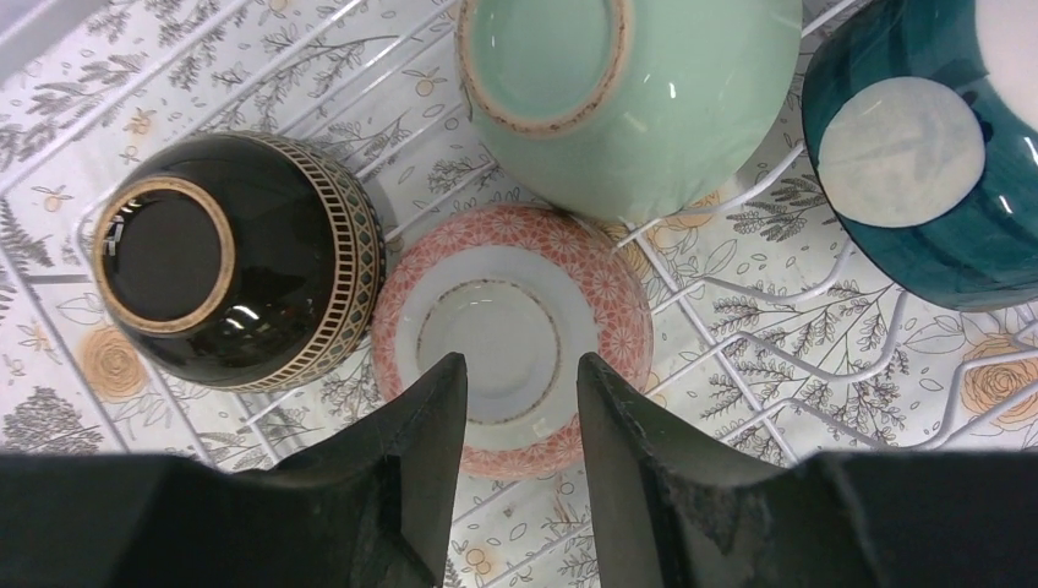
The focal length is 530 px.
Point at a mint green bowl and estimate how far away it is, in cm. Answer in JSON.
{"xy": [624, 91], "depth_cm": 14.0}
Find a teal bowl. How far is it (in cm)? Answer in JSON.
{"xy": [921, 85], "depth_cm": 13.9}
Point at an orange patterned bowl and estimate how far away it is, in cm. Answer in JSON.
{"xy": [513, 290], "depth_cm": 16.7}
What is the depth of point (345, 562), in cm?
5.8
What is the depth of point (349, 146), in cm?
26.2
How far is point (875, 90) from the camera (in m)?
0.15
